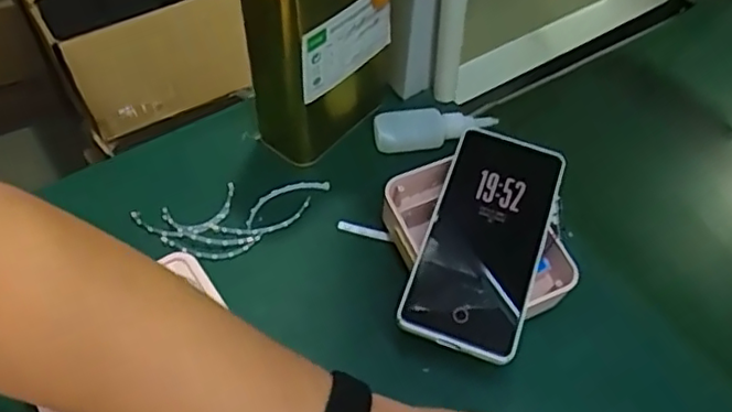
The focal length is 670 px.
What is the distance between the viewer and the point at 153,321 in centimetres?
29.7

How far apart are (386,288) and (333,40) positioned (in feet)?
0.629

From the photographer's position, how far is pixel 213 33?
118.1 centimetres

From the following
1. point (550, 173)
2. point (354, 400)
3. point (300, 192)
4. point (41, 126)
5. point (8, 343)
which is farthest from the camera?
point (41, 126)

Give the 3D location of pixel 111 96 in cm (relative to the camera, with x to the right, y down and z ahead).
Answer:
(-44.9, -19.4, 118.2)

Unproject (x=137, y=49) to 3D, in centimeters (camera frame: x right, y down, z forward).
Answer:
(-39.9, -27.4, 116.6)

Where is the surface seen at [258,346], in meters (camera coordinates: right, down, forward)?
(-0.050, 0.066, 0.313)

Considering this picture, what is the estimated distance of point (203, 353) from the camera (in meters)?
0.297

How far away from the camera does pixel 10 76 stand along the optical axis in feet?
4.662

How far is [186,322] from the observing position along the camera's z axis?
302 mm

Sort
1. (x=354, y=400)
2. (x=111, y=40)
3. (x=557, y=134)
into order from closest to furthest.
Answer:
(x=354, y=400)
(x=557, y=134)
(x=111, y=40)

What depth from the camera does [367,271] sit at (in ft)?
1.718

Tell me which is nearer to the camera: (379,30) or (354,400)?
(354,400)

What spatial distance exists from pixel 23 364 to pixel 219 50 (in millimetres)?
974

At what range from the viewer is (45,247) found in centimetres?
30.7

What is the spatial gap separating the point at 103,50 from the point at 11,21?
321 mm

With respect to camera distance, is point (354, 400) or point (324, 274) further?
point (324, 274)

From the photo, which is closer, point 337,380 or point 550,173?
point 337,380

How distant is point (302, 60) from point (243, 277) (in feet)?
0.561

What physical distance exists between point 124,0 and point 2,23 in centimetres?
26.4

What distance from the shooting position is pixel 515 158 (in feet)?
1.607

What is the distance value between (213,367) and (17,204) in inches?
4.72

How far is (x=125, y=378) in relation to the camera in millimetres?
287
